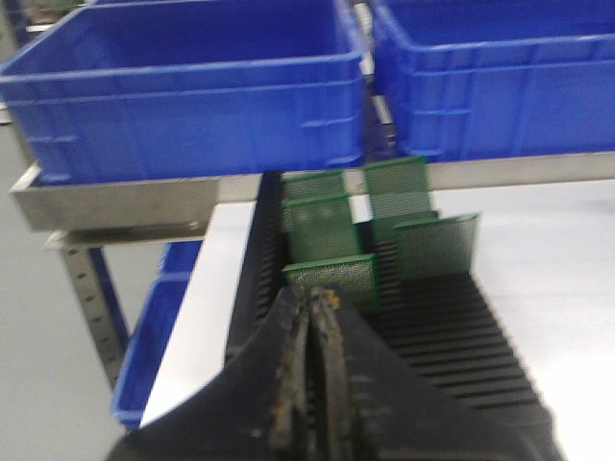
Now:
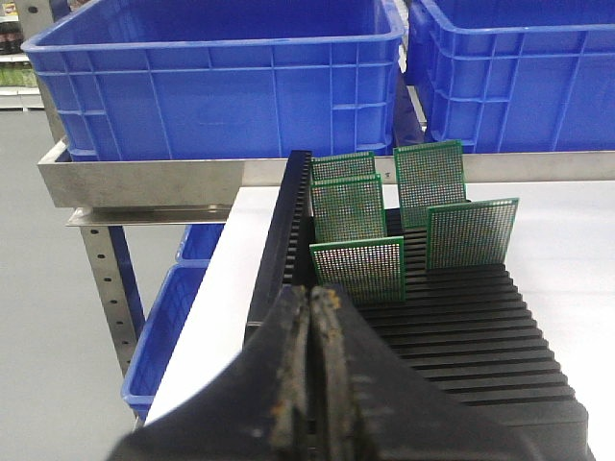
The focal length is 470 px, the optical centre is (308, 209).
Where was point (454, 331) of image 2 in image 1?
[426, 342]
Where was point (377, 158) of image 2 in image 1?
[347, 172]
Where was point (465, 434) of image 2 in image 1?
on the gripper
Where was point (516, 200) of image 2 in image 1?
[480, 213]
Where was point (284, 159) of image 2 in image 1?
[258, 177]
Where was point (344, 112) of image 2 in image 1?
[312, 129]
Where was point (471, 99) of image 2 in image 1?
[434, 111]
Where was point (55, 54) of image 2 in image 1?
[22, 84]
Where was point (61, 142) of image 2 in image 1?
[33, 167]
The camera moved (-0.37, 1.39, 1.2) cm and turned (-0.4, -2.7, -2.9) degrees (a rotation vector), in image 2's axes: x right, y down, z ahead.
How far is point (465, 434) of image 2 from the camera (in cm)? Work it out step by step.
In image 1: it moves with the camera, so can't triangulate
Depth by eye ≈ 5.7 cm
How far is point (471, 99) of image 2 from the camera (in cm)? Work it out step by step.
In image 1: (434, 111)
Lens distortion: small
Corrected for the turn = (434, 111) rotated by (0.4, 2.7, 2.9) degrees = (463, 113)
Disparity in y = 113 − 99 = 14 px
Pixels from centre = 113 − 209 = -96 px
Depth = (focal length × move down − pixels from centre × move ahead) ÷ disparity = (470 × 1.39 − (-96) × 1.2) ÷ 14 = (653.3 − (-115.2)) ÷ 14 = 768.5 ÷ 14 = 54.9 cm
